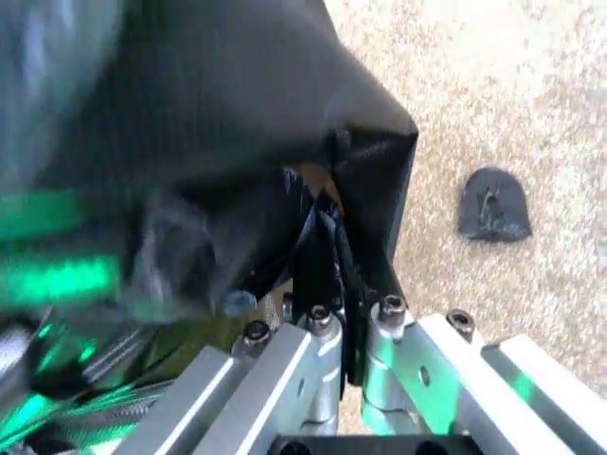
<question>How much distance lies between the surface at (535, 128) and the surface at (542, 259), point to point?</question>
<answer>9.9 centimetres</answer>
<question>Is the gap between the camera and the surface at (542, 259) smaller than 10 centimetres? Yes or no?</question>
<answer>no</answer>
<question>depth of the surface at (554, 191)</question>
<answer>28.9 centimetres</answer>
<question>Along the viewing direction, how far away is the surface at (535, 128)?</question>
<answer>30.4 centimetres</answer>
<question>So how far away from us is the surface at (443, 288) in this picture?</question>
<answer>29.5 centimetres</answer>
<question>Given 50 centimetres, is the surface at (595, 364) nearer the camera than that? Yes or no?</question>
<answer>yes</answer>
